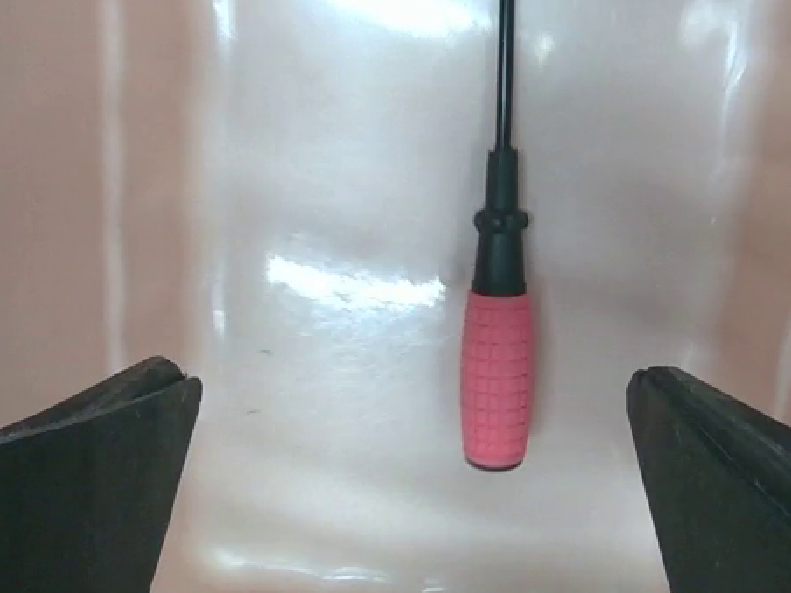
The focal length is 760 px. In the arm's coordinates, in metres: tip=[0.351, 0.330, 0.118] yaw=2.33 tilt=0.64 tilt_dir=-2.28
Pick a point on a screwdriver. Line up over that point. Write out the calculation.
Screwdriver: at (497, 310)
Spot straight below the gripper: (436, 268)
Gap right in the picture ≈ 0.019 m
Gap up in the picture ≈ -0.010 m
Picture right, in the arm's axes = (cos(yaw), sin(yaw)) = (cos(2.33), sin(2.33)) = (-0.688, 0.725)
Picture up, in the arm's axes = (-sin(yaw), cos(yaw)) = (-0.725, -0.688)
Move = gap right · picture right + gap up · picture up = 0.019 · (-0.688, 0.725) + (-0.010) · (-0.725, -0.688) = (-0.006, 0.021) m
Goal = tip + move = (0.351, 0.330) + (-0.006, 0.021) = (0.345, 0.351) m
Length of the move = √((-0.006)² + 0.021²) = 0.022 m
Lined up already (within 0.02 m)? 0.022 ≥ 0.02, so no
